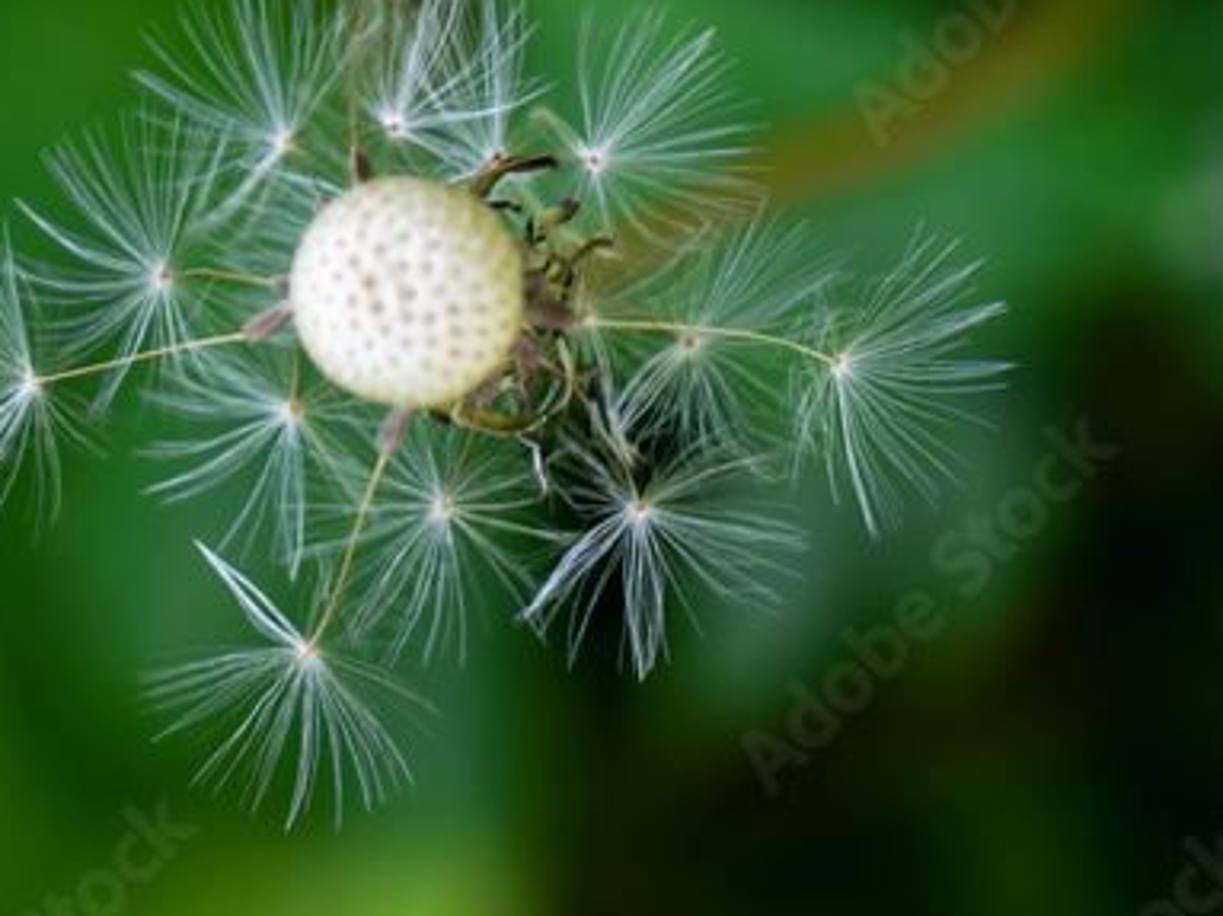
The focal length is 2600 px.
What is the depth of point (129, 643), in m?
0.111
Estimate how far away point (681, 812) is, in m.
0.117
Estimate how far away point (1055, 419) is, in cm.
11.4
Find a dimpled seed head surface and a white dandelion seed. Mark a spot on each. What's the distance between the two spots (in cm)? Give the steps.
Dimpled seed head surface: at (407, 292), depth ≈ 8.4 cm
White dandelion seed: at (895, 381), depth ≈ 9.8 cm
Gap in the image plane ≈ 1.9 cm
Depth gap = 9.8 - 8.4 = 1.4 cm
Distance = √(gap in the image plane² + depth gap²) = √(1.9² + 1.4²) = 2.4 cm
